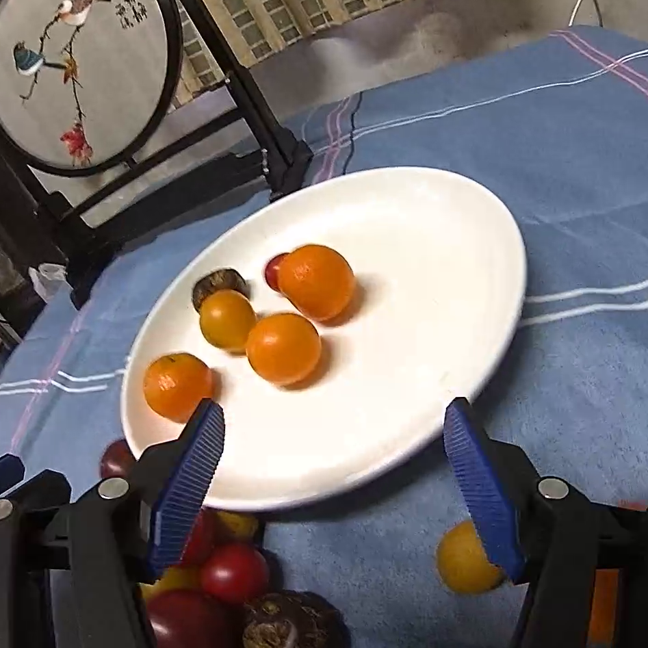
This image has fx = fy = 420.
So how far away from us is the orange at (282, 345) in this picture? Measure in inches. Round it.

8 inches.

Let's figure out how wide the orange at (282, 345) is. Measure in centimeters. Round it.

4 centimeters.

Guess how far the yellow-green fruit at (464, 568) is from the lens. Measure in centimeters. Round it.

11 centimeters.

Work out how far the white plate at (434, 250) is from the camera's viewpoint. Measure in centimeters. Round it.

25 centimeters.

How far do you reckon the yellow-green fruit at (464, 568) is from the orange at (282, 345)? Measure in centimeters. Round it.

14 centimeters.

